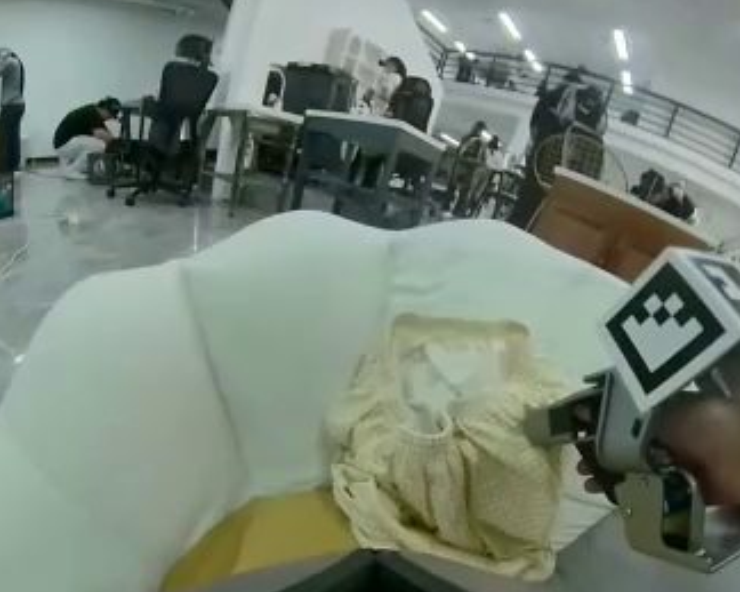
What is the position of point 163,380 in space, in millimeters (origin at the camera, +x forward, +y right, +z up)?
(276, -187, -69)

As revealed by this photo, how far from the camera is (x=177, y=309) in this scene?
1.054ft

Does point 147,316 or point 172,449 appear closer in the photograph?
point 172,449

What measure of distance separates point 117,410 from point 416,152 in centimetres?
166.3

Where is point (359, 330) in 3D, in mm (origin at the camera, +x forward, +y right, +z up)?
(377, -11, -37)

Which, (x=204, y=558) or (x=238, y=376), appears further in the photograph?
(x=238, y=376)

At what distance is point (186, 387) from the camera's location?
0.955ft

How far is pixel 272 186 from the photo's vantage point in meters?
2.67

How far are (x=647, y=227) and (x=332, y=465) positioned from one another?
119.6 centimetres

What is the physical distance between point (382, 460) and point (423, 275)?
0.719 ft

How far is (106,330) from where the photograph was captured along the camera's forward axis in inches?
10.59

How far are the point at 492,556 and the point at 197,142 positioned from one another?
2908 millimetres

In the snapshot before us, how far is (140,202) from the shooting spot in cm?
229.9

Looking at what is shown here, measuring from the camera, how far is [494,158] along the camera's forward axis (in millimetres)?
3398

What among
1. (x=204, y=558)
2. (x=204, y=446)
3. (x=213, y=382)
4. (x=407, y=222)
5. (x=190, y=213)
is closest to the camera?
(x=204, y=558)

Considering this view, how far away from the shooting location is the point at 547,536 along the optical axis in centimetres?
24.0

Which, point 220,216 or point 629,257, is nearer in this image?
point 629,257

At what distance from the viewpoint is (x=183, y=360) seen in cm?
30.2

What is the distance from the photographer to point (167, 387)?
0.905ft

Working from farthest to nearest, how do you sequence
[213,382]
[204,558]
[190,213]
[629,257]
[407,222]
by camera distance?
[190,213], [407,222], [629,257], [213,382], [204,558]

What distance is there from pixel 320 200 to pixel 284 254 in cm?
212.4

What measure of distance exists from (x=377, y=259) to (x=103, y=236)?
5.696 feet

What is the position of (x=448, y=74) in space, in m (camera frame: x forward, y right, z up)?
(5.763, 1.338, 3.919)
